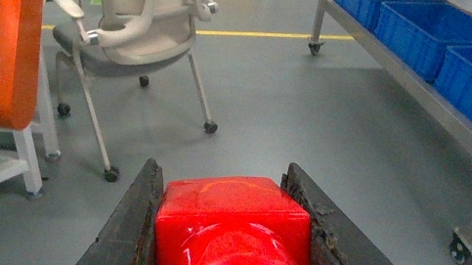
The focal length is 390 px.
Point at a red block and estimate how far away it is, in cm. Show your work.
Pixel: (232, 235)
Opposite edges: (156, 244), (310, 244)
Size in pixels = 310 - 156 = 154 px
Physical size ≈ 2.9 cm
Distance = focal length * physical size / size in pixels = 390 * 2.9 / 154 = 7.3 cm
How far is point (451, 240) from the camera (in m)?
1.305
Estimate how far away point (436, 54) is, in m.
1.388
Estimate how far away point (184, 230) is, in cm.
7.5
